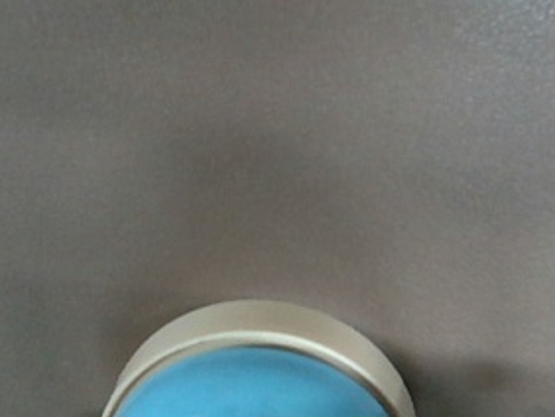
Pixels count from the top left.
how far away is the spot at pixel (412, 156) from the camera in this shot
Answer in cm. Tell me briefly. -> Approximately 13.9 centimetres.
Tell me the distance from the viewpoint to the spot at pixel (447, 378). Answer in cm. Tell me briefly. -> Approximately 15.2 centimetres.
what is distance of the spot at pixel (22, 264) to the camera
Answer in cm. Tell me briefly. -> 15.2 centimetres.
